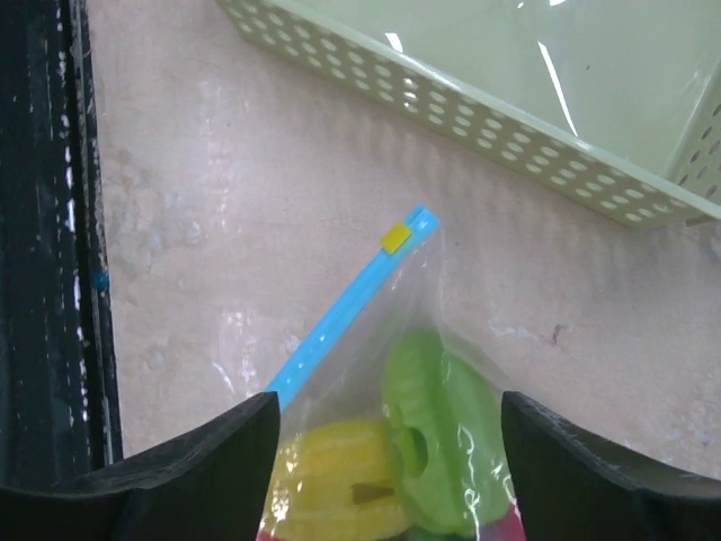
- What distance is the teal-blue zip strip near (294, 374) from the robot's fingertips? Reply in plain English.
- approx 9.5 cm
